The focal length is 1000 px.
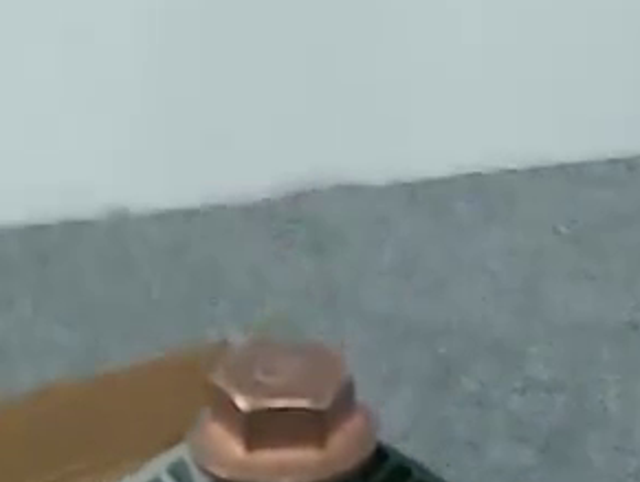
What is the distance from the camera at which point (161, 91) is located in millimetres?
519

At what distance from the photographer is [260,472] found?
4.16 inches

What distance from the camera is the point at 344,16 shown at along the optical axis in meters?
0.535

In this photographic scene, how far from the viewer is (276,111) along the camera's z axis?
0.551m

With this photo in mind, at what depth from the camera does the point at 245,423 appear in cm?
10.6

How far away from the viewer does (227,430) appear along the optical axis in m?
0.109

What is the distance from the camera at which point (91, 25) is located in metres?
0.487

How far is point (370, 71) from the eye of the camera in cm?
56.0

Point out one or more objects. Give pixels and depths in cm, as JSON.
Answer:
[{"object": "copper-coloured hex-head bolt", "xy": [282, 401], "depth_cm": 10.6}]
